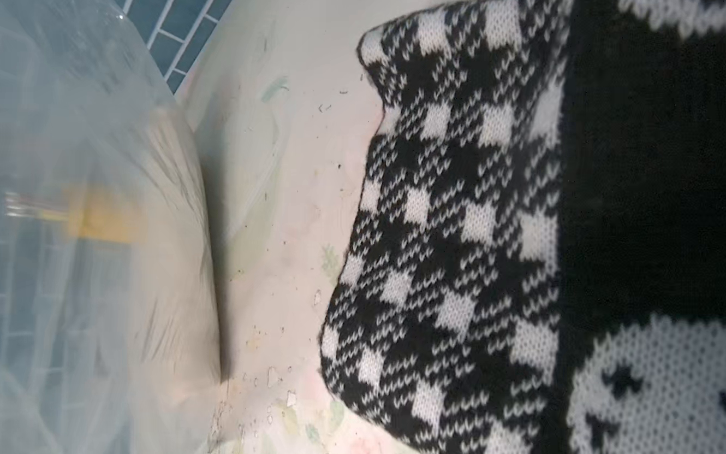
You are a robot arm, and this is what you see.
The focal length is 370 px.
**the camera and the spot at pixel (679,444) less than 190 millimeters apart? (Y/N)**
Y

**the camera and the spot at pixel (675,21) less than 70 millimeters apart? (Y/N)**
N

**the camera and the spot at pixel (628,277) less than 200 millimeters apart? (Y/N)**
Y

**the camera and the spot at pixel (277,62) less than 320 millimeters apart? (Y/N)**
N

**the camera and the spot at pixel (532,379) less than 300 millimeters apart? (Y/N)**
Y

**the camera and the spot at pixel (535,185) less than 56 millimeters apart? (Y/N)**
N

